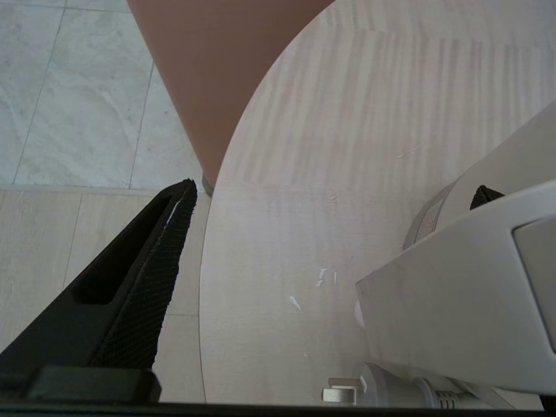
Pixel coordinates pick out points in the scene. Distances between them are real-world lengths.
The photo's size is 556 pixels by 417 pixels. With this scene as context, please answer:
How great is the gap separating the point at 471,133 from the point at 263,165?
0.492 ft

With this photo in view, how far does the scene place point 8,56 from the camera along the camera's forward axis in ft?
3.97

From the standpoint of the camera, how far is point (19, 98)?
116.0 centimetres

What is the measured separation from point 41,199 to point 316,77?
102.7 centimetres

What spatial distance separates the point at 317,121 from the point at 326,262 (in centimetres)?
9.7

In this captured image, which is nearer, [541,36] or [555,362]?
[555,362]

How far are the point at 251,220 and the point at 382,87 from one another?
135 millimetres

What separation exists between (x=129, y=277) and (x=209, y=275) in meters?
0.14

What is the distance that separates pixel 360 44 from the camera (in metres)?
0.28

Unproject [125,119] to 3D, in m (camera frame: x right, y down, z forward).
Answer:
(-0.441, -0.262, 1.140)

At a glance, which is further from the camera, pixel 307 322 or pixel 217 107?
pixel 217 107

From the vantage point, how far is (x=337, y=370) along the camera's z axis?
21.1 cm

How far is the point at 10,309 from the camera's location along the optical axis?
963 millimetres

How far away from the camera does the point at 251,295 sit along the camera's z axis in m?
0.22

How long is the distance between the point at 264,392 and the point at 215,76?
0.48 meters

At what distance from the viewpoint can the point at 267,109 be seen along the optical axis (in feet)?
0.85

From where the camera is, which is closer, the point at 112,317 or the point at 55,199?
the point at 112,317

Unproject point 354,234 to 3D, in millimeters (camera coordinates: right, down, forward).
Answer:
(49, 16, 235)

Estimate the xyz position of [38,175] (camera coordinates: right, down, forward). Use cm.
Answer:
(-65.2, -9.0, 107.7)

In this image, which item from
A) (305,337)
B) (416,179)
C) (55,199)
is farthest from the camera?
(55,199)

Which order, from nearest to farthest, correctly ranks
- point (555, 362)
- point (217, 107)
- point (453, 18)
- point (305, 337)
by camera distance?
point (555, 362) < point (305, 337) < point (453, 18) < point (217, 107)

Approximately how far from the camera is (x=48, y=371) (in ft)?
0.21

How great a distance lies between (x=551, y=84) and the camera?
283 mm
